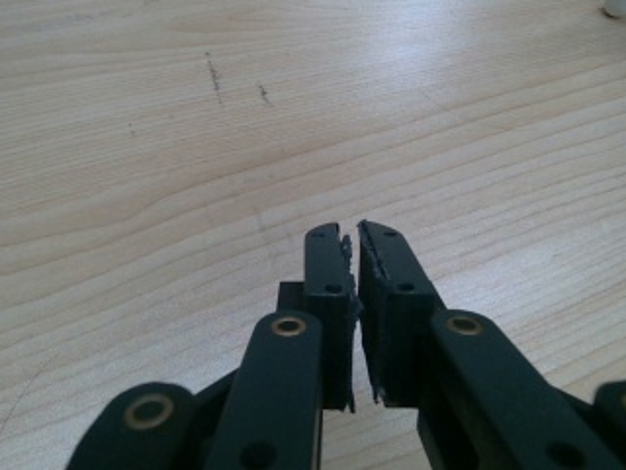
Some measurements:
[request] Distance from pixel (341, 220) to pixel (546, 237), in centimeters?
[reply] 8.1 cm
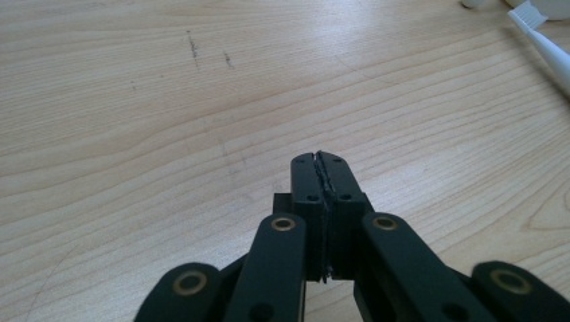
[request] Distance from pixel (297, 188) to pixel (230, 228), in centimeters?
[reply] 7.0 cm
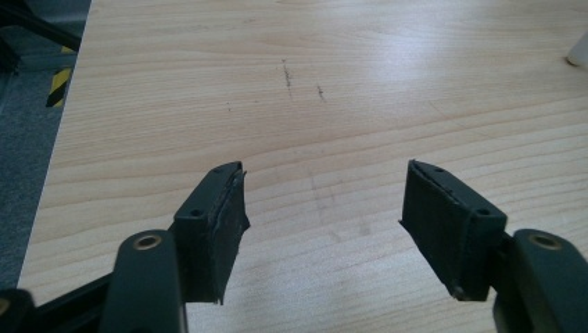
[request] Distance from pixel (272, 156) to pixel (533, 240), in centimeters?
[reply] 13.1 cm
